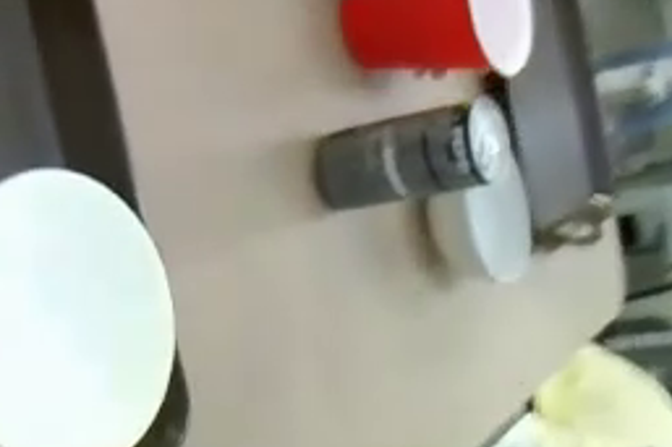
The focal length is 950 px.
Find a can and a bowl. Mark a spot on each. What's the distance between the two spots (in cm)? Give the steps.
Can: pixel (453, 147), depth ≈ 51.8 cm
Bowl: pixel (45, 330), depth ≈ 34.7 cm
Gap in the image plane ≈ 20.2 cm
Depth gap = 51.8 - 34.7 = 17.1 cm
Straight-line distance = sqrt(gap in the image plane^2 + depth gap^2) = sqrt(20.2^2 + 17.1^2) = 26.5 cm
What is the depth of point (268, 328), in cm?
54.6
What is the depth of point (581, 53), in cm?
104.5
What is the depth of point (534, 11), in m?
0.94
